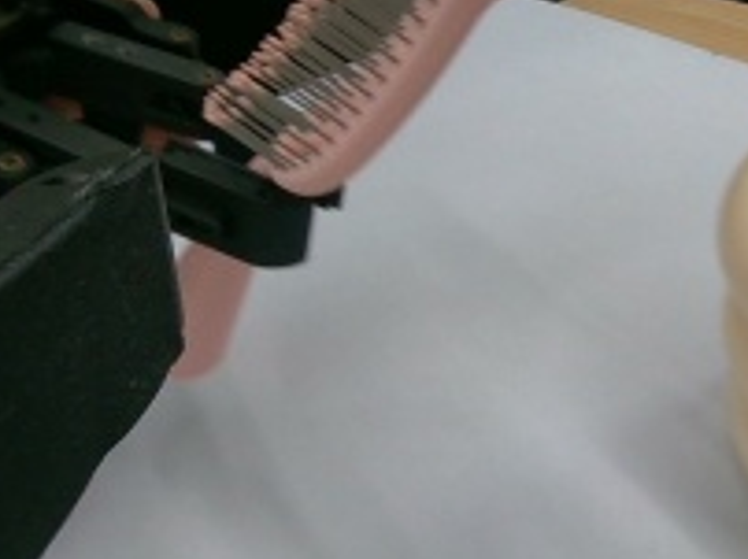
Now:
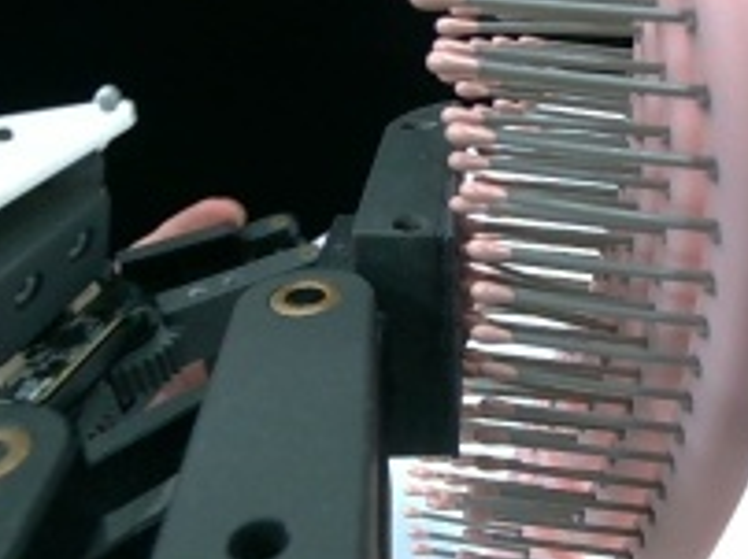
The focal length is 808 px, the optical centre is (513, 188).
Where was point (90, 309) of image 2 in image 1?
moved
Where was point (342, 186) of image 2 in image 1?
hidden
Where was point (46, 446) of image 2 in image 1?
on the gripper
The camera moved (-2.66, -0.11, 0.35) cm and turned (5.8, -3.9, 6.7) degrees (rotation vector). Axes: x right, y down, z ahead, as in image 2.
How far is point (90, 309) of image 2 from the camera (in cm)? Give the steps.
Match in image 1: it moved, so can't triangulate
Depth by eye ≈ 21.2 cm
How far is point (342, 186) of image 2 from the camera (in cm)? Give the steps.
Match in image 1: hidden, so can't triangulate
Depth by eye ≈ 124.0 cm
